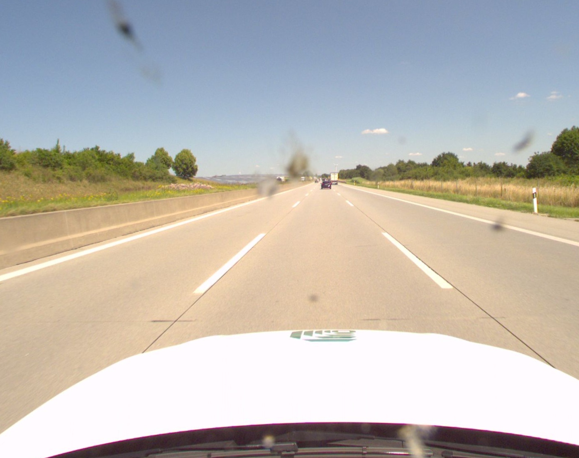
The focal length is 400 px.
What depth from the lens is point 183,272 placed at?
714cm

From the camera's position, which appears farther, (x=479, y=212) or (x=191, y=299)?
(x=479, y=212)

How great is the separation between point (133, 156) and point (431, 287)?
83458 millimetres

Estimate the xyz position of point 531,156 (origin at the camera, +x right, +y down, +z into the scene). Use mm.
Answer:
(44594, -12956, 69717)

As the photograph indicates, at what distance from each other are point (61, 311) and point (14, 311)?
572 millimetres

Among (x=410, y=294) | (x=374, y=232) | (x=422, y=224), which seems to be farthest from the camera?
(x=422, y=224)

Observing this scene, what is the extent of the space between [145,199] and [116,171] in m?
61.8

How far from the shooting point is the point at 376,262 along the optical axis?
291 inches

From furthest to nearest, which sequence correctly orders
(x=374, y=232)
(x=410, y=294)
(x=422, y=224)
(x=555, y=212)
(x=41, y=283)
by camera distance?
(x=555, y=212) > (x=422, y=224) > (x=374, y=232) > (x=41, y=283) > (x=410, y=294)

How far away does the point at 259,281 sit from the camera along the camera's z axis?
6293 millimetres

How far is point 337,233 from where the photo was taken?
454 inches

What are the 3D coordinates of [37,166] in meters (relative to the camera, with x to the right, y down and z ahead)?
(-33.17, -8.42, 55.40)

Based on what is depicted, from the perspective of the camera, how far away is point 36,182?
2002 inches

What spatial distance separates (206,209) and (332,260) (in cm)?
1413

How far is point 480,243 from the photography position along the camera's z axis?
30.2 ft

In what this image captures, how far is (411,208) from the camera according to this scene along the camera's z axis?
20.8 m

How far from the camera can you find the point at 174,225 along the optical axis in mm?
14742

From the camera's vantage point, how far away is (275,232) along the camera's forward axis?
12.2 meters

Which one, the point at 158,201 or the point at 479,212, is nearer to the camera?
the point at 158,201

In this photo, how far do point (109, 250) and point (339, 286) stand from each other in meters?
6.11

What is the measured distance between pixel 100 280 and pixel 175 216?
10211 mm

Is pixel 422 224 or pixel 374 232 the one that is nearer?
pixel 374 232

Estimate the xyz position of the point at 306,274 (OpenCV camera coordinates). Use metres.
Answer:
(0.31, 0.70, 6.73)
